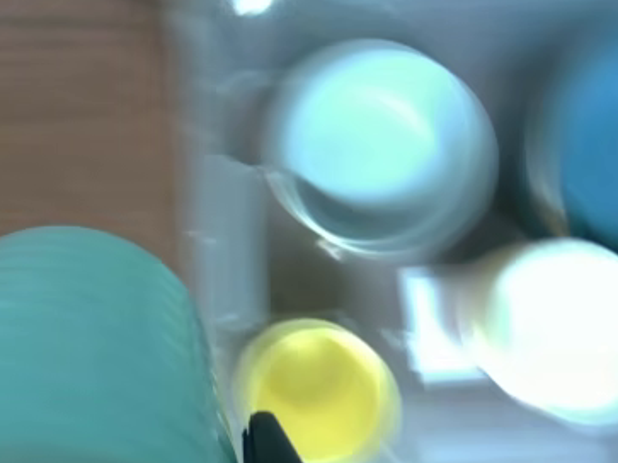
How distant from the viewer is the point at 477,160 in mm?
335

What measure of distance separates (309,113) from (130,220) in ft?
0.475

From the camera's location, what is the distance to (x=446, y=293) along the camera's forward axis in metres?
0.398

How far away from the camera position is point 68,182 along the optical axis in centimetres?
38.0

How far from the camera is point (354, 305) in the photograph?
39.3 cm

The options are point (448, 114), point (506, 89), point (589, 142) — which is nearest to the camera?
point (448, 114)

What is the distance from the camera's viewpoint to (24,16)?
0.385m

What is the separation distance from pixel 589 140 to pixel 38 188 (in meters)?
0.371

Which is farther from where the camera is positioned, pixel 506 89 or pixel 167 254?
pixel 506 89

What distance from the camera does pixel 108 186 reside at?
15.05 inches

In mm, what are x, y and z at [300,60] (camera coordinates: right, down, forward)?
(-8, -122, 402)

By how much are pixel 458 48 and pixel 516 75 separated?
44 mm

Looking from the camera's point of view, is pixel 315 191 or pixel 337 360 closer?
pixel 337 360

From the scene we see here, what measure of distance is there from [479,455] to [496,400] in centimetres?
3.9

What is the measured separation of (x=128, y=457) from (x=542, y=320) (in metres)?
0.253

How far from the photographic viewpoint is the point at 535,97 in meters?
0.411

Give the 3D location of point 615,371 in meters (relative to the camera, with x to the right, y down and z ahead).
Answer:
(0.142, 0.066, 0.282)

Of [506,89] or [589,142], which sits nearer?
[589,142]

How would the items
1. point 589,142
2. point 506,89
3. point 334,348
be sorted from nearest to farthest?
point 334,348
point 589,142
point 506,89

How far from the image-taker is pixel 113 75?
0.389m

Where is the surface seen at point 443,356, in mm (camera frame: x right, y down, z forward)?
(90, 86, 395)

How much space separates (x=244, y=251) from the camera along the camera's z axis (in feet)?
1.275

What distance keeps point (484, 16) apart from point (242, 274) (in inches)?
9.83
